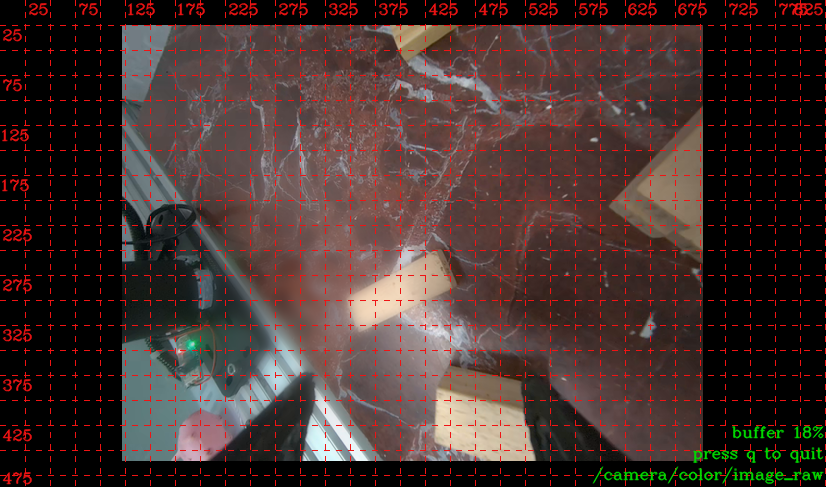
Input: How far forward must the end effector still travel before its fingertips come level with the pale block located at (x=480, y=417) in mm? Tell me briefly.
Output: Looks like 16 mm.
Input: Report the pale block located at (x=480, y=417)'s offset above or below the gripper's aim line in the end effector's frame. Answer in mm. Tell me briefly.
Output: 48 mm down in the wrist view.
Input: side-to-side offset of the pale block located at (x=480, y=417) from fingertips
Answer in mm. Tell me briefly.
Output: Roughly 35 mm to the right.
